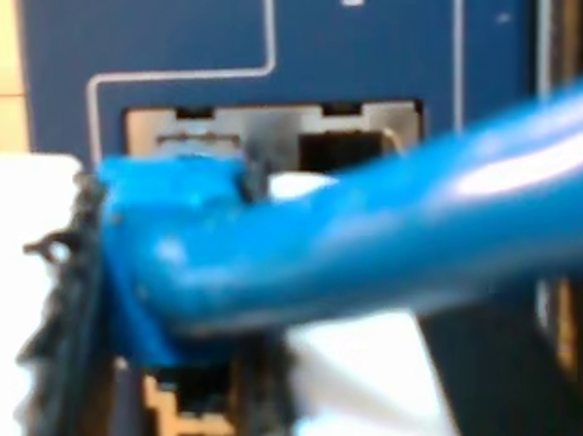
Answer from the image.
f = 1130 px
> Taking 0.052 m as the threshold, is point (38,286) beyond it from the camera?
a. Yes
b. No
a.
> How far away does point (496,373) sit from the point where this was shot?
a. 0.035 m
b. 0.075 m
b.
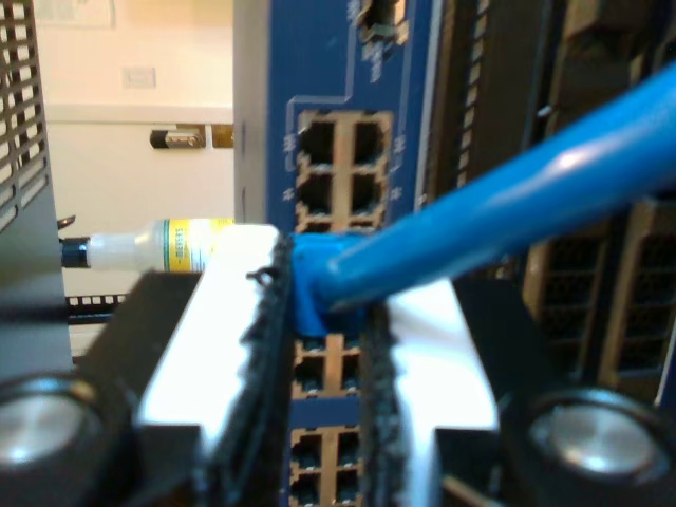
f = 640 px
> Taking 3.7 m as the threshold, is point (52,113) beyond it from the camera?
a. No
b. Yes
a.
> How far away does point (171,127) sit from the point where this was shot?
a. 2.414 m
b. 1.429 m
a.
